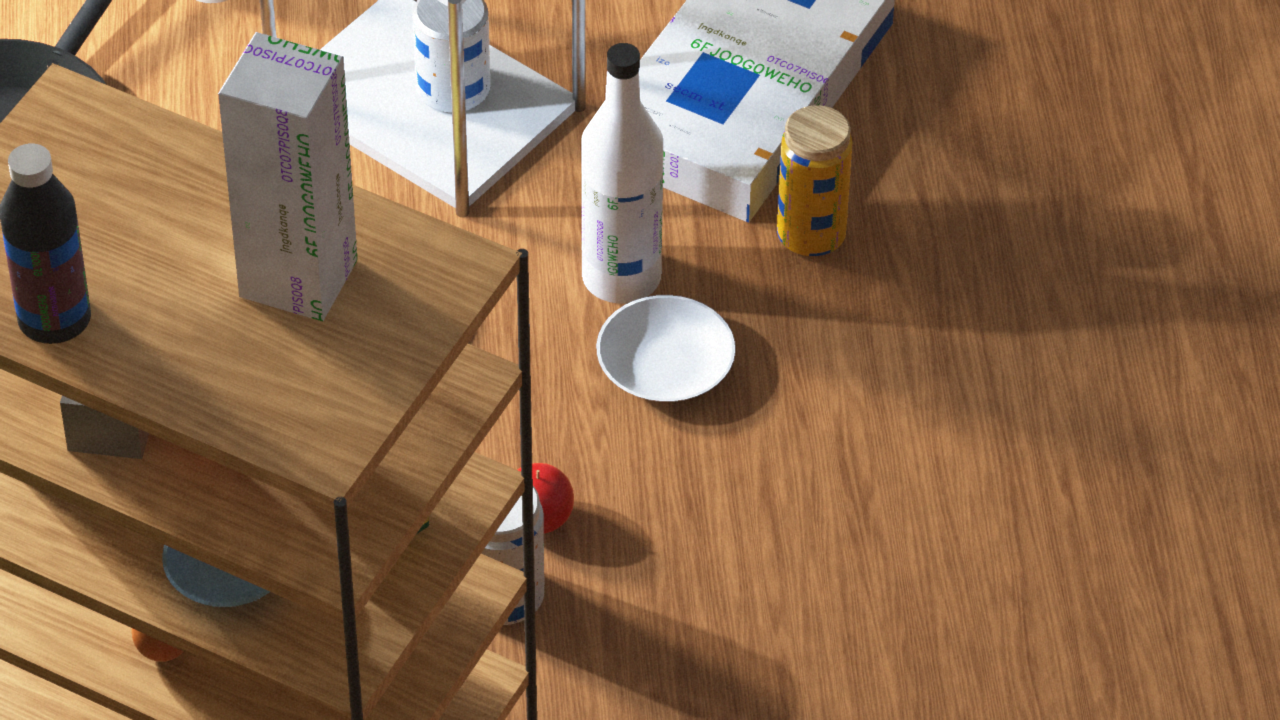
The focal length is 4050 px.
Prompt: So how far away from us is point column 1122, row 414 in this picture? Roughly is fine. Reply in plain English.
Response: Around 3.8 m.

Prompt: Along the viewing direction, how far away is the bottle at column 622, row 188? Roughly is fine. Reply in plain English.
Response: About 3.8 m.

Prompt: Where along the depth axis is point column 381, row 265, counting from the camera? Roughly is fine. Reply in plain English.
Response: Estimated at 3.0 m.

Prompt: From the bowl at column 665, row 348, how far is point column 1089, row 145? Roughly is fine. Reply in plain English.
Response: They're about 0.5 m apart.

Prompt: Say how far the bottle at column 622, row 188 is from the jar at column 814, row 181. Roughly is fine. Reply in plain English.
Response: Around 0.2 m.

Prompt: What's the distance from my viewpoint to point column 542, row 594? Roughly is fine. Reply in plain English.
Response: Close to 3.6 m.

